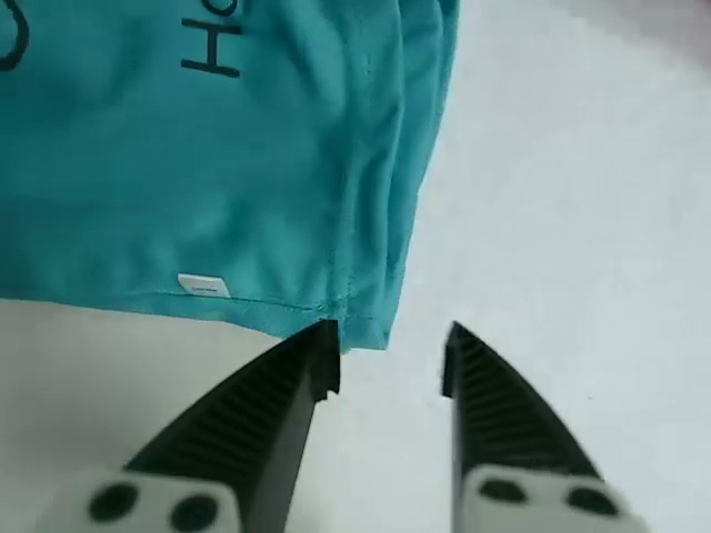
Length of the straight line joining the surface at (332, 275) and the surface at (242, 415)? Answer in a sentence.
The surface at (242, 415) lies at a distance from the surface at (332, 275) of about 8.0 centimetres.

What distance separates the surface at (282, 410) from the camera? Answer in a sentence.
From the lens, the surface at (282, 410) is about 9.9 centimetres away.

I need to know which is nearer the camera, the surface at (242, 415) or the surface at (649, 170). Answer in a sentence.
Of the two, the surface at (242, 415) and the surface at (649, 170), the one nearest the camera is the surface at (242, 415).

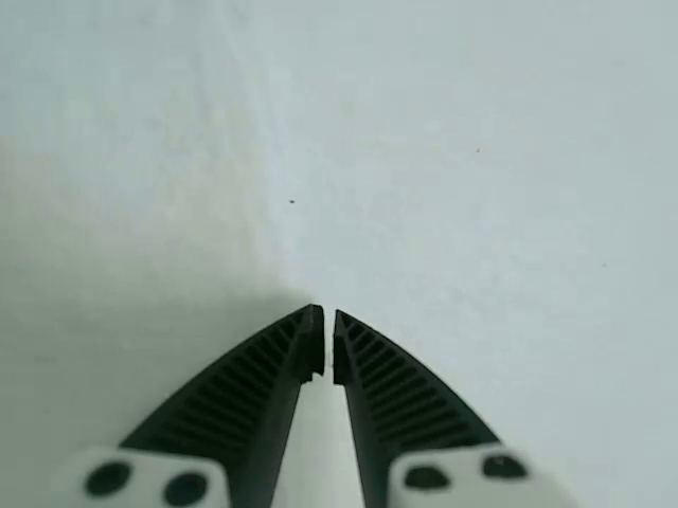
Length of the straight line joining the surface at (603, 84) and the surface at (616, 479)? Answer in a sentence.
The surface at (616, 479) lies at a distance from the surface at (603, 84) of about 12.7 centimetres.

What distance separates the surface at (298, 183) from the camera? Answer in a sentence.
From the lens, the surface at (298, 183) is about 12.7 centimetres away.

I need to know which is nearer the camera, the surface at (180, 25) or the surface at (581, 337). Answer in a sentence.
Of the two, the surface at (180, 25) and the surface at (581, 337), the one nearest the camera is the surface at (180, 25).

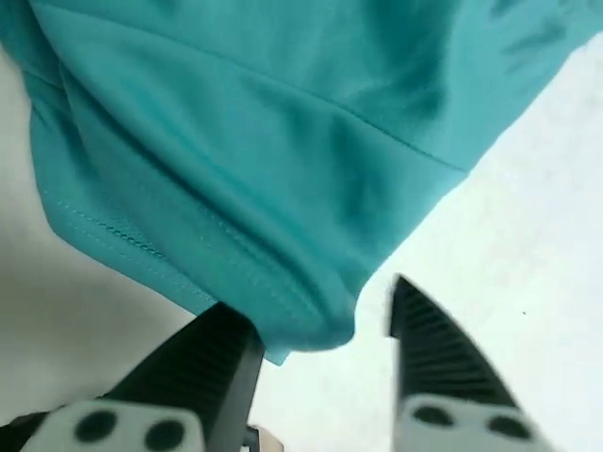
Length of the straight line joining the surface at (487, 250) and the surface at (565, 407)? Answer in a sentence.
The surface at (565, 407) lies at a distance from the surface at (487, 250) of about 8.8 centimetres.

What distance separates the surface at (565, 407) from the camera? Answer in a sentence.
From the lens, the surface at (565, 407) is about 18.8 centimetres away.

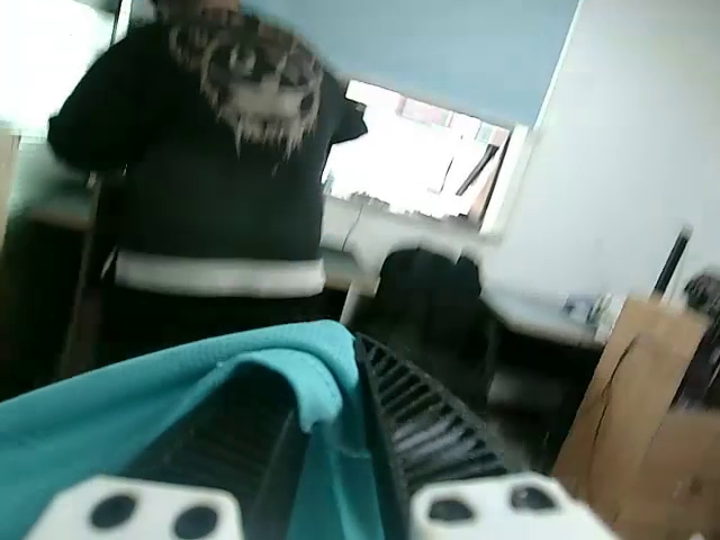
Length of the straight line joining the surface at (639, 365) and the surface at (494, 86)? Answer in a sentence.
The surface at (494, 86) lies at a distance from the surface at (639, 365) of about 135.9 centimetres.

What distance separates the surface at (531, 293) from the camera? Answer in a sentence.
From the lens, the surface at (531, 293) is about 263.0 centimetres away.

